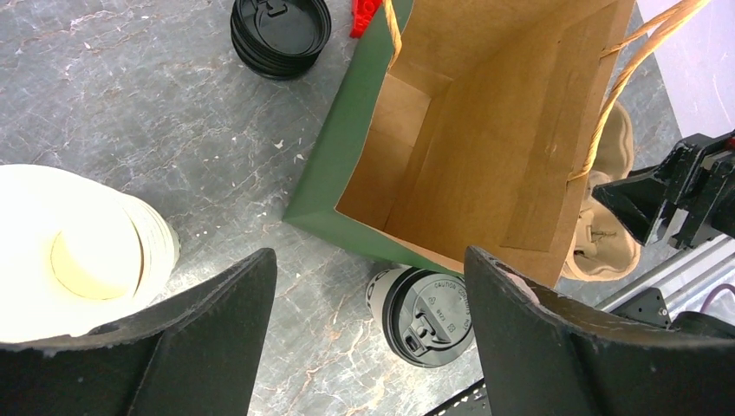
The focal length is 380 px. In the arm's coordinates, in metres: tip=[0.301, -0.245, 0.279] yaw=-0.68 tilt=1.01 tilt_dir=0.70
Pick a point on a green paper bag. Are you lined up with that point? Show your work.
Green paper bag: pixel (452, 142)
Going straight down, the gripper lands at: (298, 250)
Offset right in the picture ≈ 0.130 m
Offset up in the picture ≈ 0.100 m
Picture right, in the arm's axes = (cos(yaw), sin(yaw)) = (cos(-0.68), sin(-0.68)) = (0.778, -0.629)
Picture up, in the arm's axes = (-sin(yaw), cos(yaw)) = (0.629, 0.778)
Move = offset right · picture right + offset up · picture up = 0.130 · (0.778, -0.629) + 0.100 · (0.629, 0.778) = (0.164, -0.004) m
New position = tip + move = (0.301, -0.245) + (0.164, -0.004) = (0.465, -0.249) m
Distance to move = √(0.164² + (-0.004)²) = 0.164 m
Lined up (within 0.02 m)? 0.164 ≥ 0.02, so no
